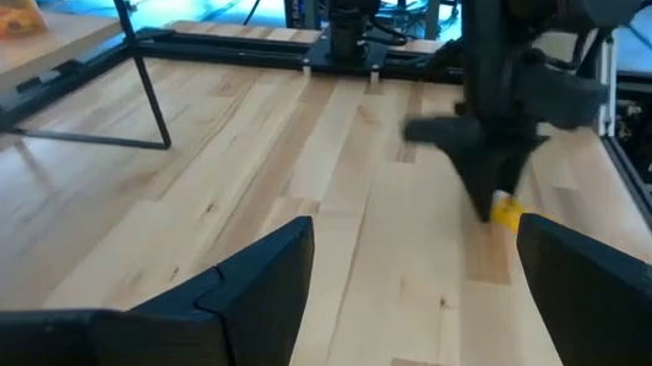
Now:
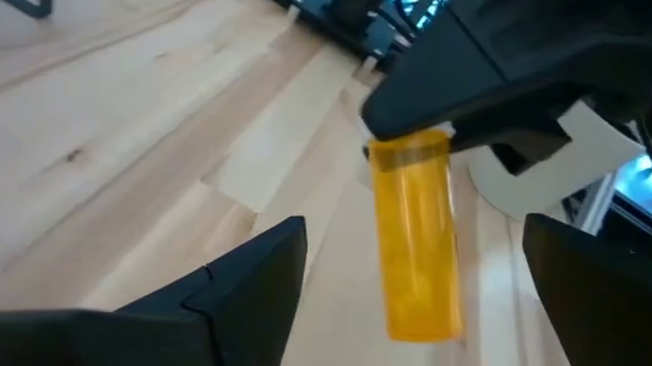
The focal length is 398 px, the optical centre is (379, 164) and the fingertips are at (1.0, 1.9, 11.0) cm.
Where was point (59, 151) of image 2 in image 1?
[202, 208]
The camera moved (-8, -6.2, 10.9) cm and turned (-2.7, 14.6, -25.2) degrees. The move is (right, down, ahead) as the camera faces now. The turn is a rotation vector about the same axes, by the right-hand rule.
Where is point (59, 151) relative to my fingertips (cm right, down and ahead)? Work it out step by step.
Same point in image 1: (202, 208)
Lens distortion: small
Corrected for the turn = (202, 208) rotated by (2.7, -14.6, 25.2) degrees = (67, 78)
Disparity in y = 78 − 151 = -73 px
Pixels from centre = 78 − 164 = -86 px
Depth = (focal length × move down − pixels from centre × move ahead) / disparity = (398 × (-6.2) − (-86) × 10.9) / (-73) = (-2467.6 − (-937.4)) / (-73) = -1530.2 / (-73) = 21.0 cm
Right of the camera ≈ -17.1 cm
Down from the camera ≈ -0.7 cm
From the fingertips = (right, down, depth) − fingertips = (-17.1, -0.7, 21.0) − (1.0, 1.9, 11.0) = (-18.1, -2.6, 10.0) cm
Would the fingertips close on that exact spot? no
